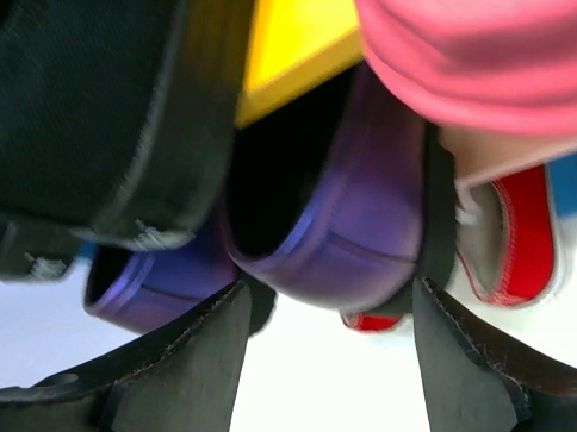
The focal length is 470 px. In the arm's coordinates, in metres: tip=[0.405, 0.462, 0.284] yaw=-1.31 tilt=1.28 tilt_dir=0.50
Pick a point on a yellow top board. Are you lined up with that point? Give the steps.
Yellow top board: pixel (305, 39)
Spot straight below the gripper: (556, 342)
Gap right in the image: about 0.020 m (measured parallel to the ground, though from here the point appears left of the landing spot)
Gap up in the image: about 0.064 m
Image right, in the arm's axes = (cos(yaw), sin(yaw)) = (cos(-1.31), sin(-1.31)) = (0.258, -0.966)
Image up, in the arm's axes = (-sin(yaw), cos(yaw)) = (0.966, 0.258)
Move = gap right * image right + gap up * image up = 0.020 * (0.258, -0.966) + 0.064 * (0.966, 0.258) = (0.067, -0.003) m
New position = tip + move = (0.405, 0.462) + (0.067, -0.003) = (0.472, 0.459) m
Distance to move = sqrt(0.067^2 + (-0.003)^2) = 0.067 m
Lined up (within 0.02 m)? 0.067 >= 0.02, so no
